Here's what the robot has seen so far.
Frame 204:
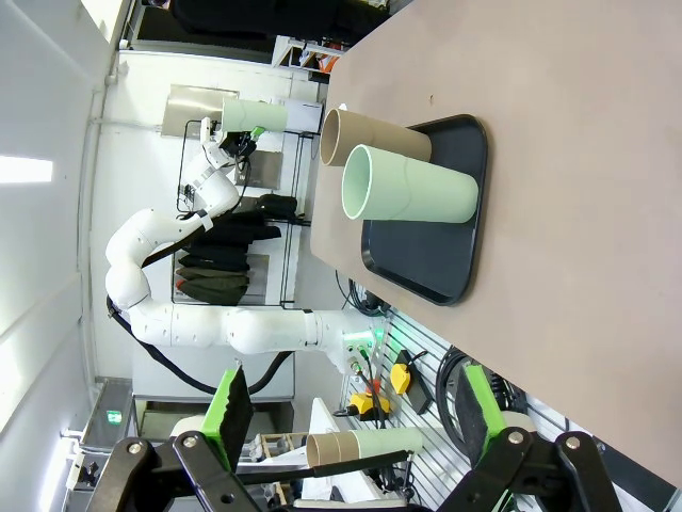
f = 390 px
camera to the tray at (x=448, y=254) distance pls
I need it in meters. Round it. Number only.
0.5
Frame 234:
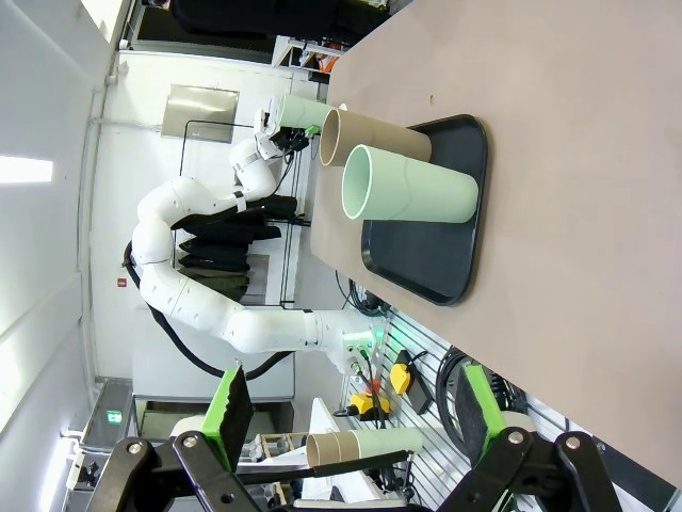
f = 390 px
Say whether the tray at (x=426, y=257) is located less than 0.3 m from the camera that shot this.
no
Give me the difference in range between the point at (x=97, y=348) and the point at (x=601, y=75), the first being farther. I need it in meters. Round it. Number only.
3.5
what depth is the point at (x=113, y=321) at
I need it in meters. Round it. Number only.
3.8
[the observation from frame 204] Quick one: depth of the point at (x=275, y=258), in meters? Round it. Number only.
4.3
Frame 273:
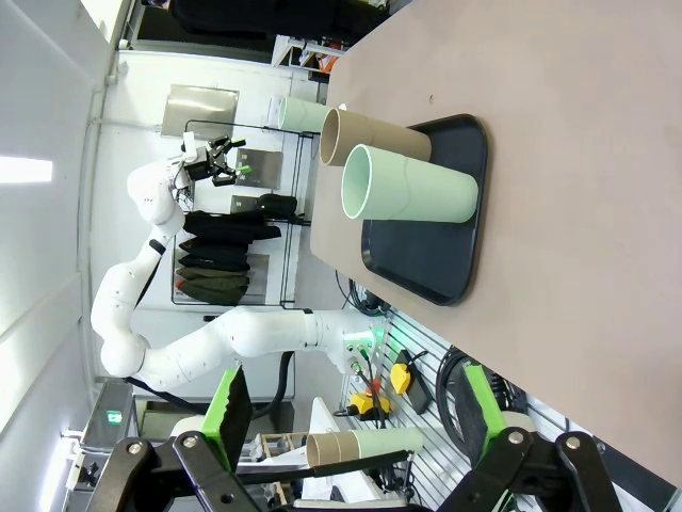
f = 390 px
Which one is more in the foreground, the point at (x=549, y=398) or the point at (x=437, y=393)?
point at (x=549, y=398)
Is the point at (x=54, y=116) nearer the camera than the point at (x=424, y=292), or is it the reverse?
point at (x=424, y=292)
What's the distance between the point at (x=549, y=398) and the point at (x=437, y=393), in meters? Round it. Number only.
0.4
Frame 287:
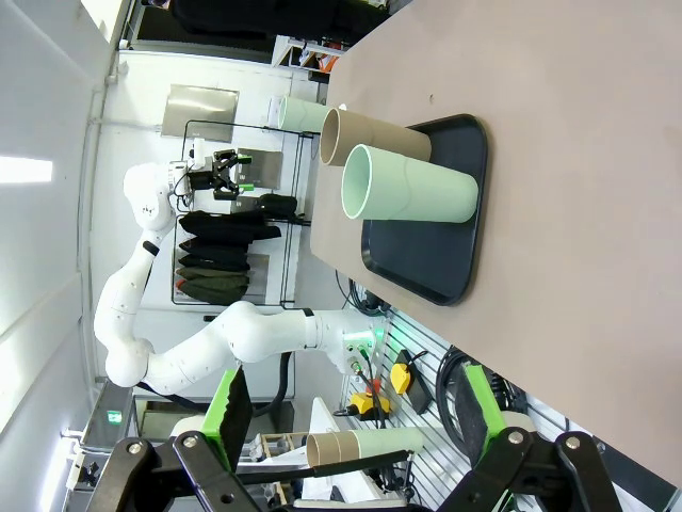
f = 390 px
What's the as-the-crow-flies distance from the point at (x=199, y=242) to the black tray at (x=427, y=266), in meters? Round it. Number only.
3.6
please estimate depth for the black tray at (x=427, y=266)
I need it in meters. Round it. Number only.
0.6
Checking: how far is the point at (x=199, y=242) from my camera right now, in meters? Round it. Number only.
3.8
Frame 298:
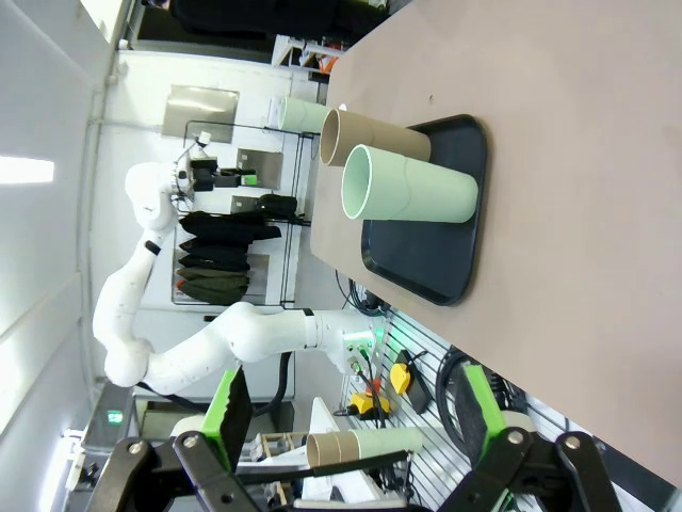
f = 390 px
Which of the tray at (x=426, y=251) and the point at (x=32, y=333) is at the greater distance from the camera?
point at (x=32, y=333)
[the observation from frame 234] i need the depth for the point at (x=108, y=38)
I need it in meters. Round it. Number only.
3.1
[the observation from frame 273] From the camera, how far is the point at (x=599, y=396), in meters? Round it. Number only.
0.3
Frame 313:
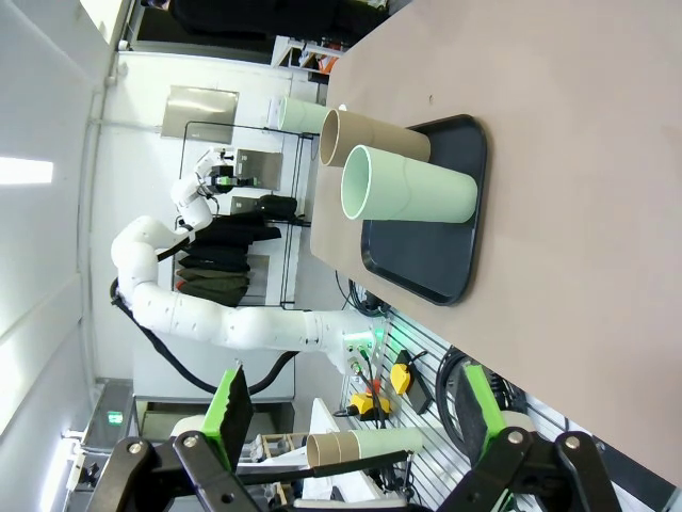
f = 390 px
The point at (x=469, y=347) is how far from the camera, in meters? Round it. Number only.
0.5
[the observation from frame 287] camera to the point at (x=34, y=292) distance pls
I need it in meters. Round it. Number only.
2.3
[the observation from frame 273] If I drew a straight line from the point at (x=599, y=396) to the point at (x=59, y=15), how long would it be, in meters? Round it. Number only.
3.4
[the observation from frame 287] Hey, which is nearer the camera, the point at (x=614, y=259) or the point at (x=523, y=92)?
point at (x=614, y=259)
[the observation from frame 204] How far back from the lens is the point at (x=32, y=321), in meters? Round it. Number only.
2.3
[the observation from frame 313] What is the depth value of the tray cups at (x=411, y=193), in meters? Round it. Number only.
0.4
